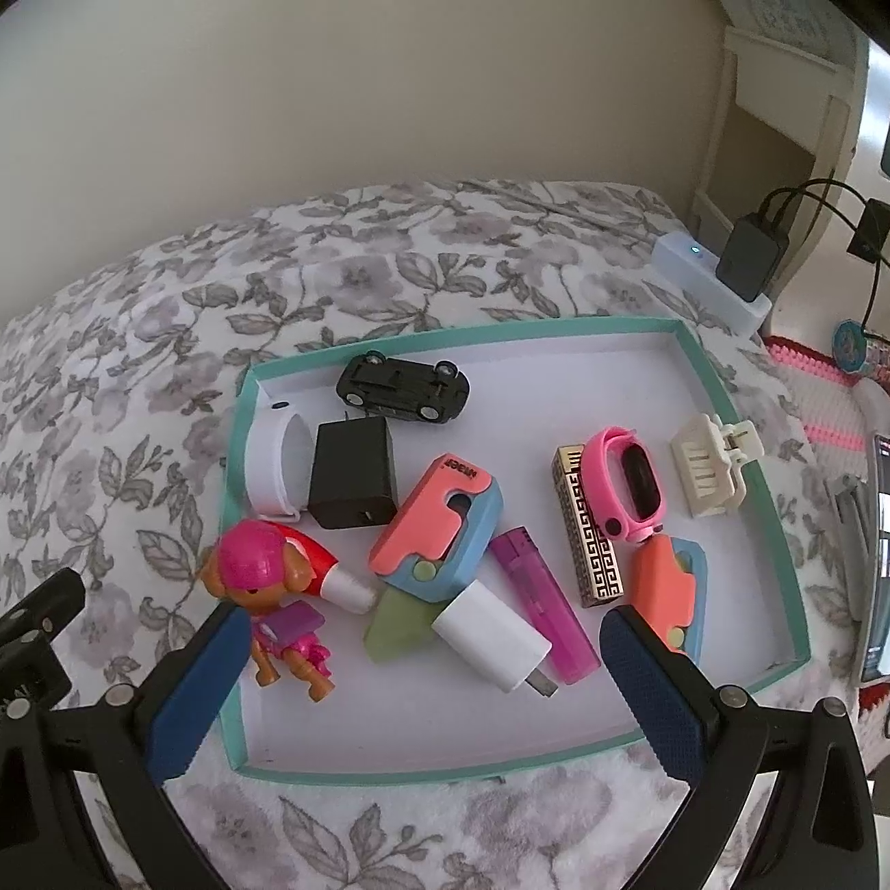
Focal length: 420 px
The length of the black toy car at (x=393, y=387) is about 7.4 centimetres.
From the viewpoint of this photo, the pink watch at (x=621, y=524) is 17.1 centimetres away.
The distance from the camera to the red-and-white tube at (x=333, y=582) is 18.8 centimetres.
